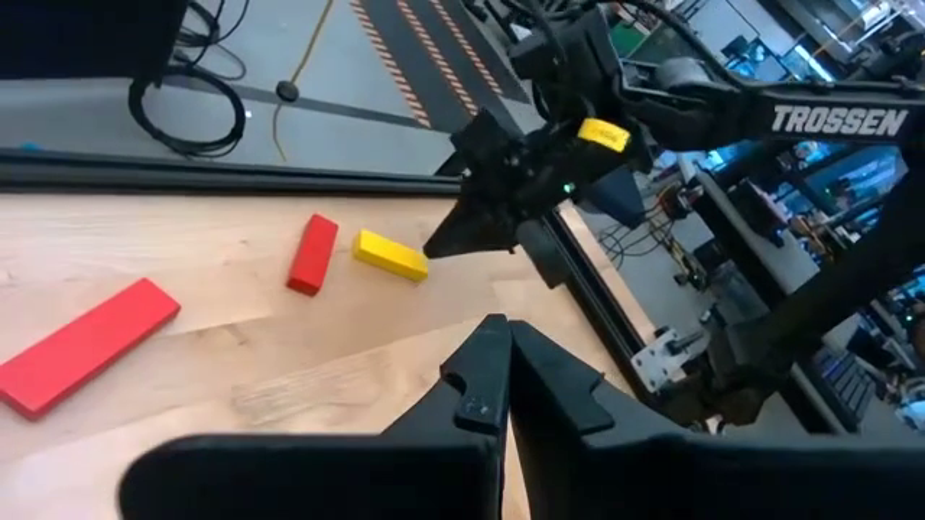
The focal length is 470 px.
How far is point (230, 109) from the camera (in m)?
1.62
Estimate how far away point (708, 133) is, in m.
0.37
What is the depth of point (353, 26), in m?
2.68
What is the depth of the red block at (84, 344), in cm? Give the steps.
Actual size ≈ 3.1 cm
Opposite edges: (69, 324), (103, 369)
Size in pixels = sqrt((103 - 69)^2 + (369 - 324)^2) = 56 px
Distance from the camera = focal length * actual size / size in pixels = 470 * 3.1 / 56 = 26.0 cm
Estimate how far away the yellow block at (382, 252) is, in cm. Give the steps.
Actual size ≈ 7.8 cm
Opposite edges: (354, 241), (427, 270)
Size in pixels = sqrt((427 - 354)^2 + (270 - 241)^2) = 79 px
Distance from the camera = focal length * actual size / size in pixels = 470 * 7.8 / 79 = 46.4 cm
